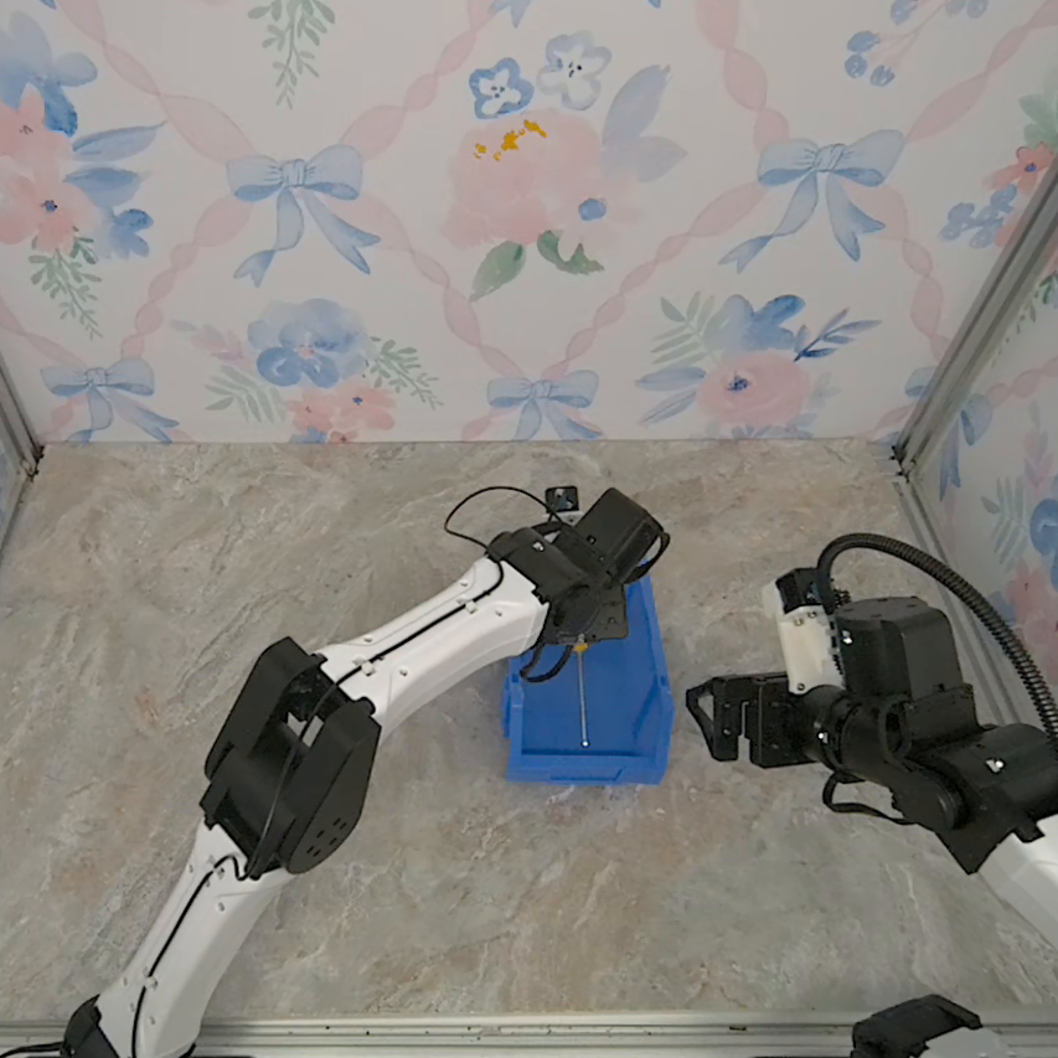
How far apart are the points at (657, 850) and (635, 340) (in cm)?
59.8
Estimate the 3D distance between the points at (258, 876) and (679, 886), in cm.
46.6
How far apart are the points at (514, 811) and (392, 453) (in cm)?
50.9
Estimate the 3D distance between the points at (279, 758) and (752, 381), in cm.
86.1
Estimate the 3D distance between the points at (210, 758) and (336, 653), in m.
0.110
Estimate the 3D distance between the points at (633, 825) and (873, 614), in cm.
39.4
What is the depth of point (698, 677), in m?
1.011
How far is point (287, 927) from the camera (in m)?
0.851
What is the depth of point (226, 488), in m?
1.190
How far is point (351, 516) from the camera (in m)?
1.159
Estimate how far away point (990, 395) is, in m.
1.107
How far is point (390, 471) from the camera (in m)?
1.209
